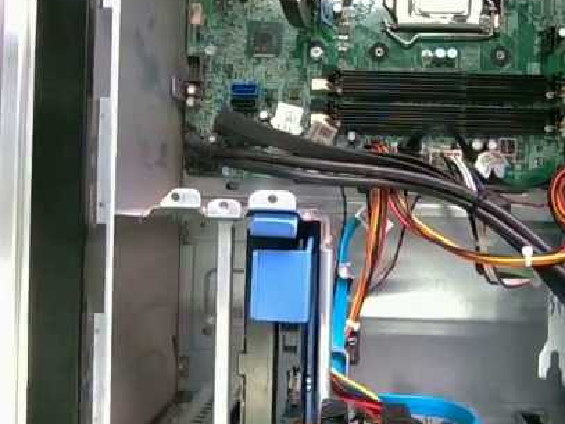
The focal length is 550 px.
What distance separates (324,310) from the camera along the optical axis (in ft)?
0.70

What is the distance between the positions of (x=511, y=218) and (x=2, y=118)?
33.9 centimetres

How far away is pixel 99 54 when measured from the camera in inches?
7.91

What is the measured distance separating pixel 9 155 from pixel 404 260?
279 millimetres

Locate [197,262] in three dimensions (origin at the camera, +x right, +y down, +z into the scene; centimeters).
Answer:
(-5.5, 3.3, 36.8)

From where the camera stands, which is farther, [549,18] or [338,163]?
[549,18]

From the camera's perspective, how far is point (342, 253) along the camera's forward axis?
289 millimetres

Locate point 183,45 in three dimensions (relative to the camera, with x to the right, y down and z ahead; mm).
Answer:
(-61, -105, 351)

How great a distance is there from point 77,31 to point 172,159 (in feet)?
0.48

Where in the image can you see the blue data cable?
(446, 413)

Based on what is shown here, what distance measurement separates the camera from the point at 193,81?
1.132 ft

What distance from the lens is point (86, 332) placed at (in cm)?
20.2

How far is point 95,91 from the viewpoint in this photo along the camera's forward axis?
7.92 inches

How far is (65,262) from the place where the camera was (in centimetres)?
19.8

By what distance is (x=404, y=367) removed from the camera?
0.35 meters

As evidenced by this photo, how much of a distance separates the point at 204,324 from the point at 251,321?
16.5 cm

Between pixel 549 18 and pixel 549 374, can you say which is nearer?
pixel 549 374

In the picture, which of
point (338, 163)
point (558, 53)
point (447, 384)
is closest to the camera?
point (338, 163)
